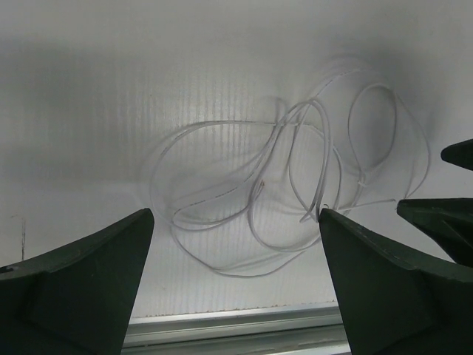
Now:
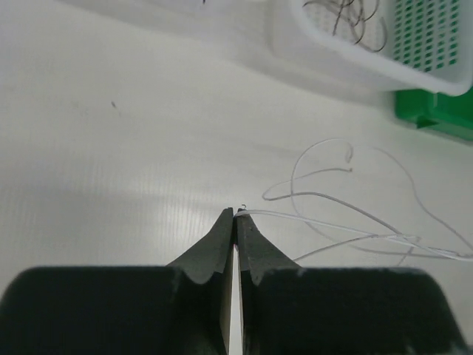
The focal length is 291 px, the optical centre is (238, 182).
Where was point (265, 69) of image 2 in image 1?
out of view
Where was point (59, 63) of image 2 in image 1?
out of view
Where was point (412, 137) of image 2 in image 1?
out of view
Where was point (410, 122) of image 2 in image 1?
out of view
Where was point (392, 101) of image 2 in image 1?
out of view
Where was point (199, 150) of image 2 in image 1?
out of view
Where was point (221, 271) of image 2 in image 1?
on the gripper
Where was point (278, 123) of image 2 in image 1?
out of view
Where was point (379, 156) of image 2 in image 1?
out of view
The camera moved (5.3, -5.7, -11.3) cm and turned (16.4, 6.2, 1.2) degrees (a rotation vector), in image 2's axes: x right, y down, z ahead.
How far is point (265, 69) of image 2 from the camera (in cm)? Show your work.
Match in image 1: out of view, so can't triangulate
Estimated depth ≈ 35.2 cm
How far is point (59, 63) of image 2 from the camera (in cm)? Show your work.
Match in image 1: out of view, so can't triangulate
Estimated depth ≈ 26.5 cm
